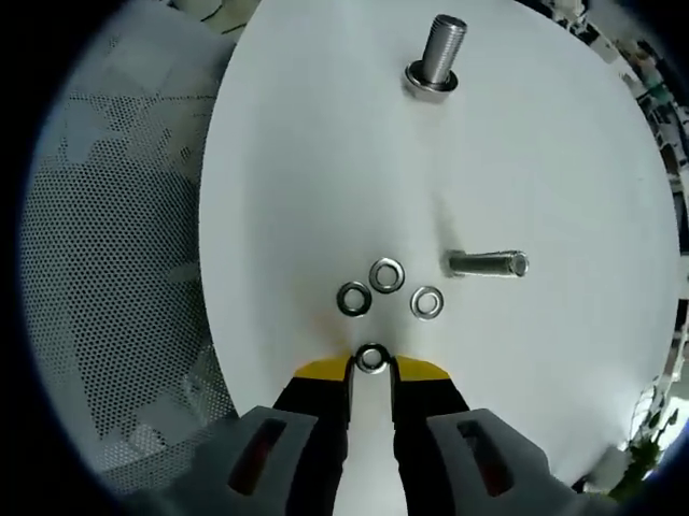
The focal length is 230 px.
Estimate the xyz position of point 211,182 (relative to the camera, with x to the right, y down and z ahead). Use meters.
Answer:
(-0.104, -0.052, 0.126)

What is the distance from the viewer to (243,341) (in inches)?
4.81

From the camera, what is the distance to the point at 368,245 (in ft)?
0.409

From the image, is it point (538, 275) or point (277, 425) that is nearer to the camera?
point (277, 425)

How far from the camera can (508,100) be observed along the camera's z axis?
130 mm

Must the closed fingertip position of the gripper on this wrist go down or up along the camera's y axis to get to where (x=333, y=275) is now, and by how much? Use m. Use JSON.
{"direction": "up", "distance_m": 0.045}

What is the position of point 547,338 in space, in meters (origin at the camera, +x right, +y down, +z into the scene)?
(0.142, 0.062, 0.124)

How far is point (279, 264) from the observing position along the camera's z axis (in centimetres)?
12.4

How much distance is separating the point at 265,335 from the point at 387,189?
0.369 ft

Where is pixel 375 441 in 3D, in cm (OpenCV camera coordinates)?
(0.9, 12.9, 12.1)

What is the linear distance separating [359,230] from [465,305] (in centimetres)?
7.7

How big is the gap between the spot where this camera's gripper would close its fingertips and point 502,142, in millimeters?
167

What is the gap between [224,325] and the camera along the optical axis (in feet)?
0.402

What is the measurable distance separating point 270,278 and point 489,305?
133 mm

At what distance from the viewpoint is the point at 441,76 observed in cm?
10.5

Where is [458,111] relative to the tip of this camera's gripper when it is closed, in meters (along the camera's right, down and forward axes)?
(0.057, -0.161, 0.001)

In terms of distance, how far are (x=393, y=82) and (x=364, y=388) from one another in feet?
0.686

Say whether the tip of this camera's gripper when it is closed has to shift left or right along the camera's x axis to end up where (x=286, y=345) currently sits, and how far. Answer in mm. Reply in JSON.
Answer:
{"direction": "left", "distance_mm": 56}

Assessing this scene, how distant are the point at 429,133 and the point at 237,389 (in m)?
0.216

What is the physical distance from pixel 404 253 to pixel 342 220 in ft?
0.126

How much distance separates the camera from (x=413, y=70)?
11.2cm

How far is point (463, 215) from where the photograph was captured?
126 mm

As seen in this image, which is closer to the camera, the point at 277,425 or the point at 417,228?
the point at 277,425

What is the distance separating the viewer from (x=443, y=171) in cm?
12.7

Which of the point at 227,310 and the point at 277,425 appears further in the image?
the point at 227,310
